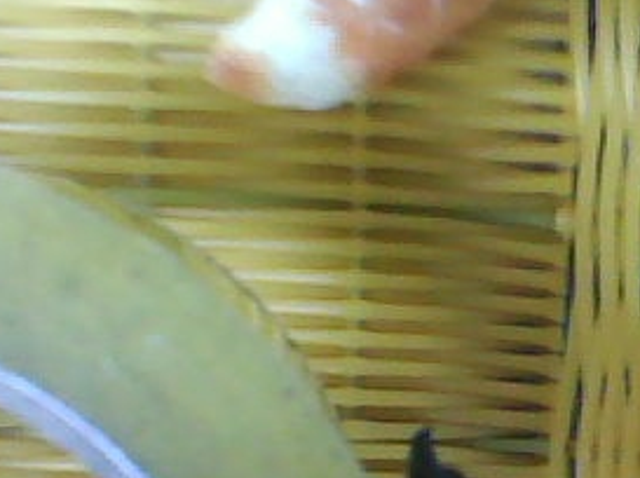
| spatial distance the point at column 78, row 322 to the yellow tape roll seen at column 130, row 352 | 5 millimetres |
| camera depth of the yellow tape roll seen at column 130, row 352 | 87 millimetres |
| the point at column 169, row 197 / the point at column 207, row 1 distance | 35 millimetres |
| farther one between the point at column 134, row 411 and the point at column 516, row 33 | the point at column 516, row 33 |
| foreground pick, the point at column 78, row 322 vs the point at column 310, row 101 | the point at column 78, row 322 |
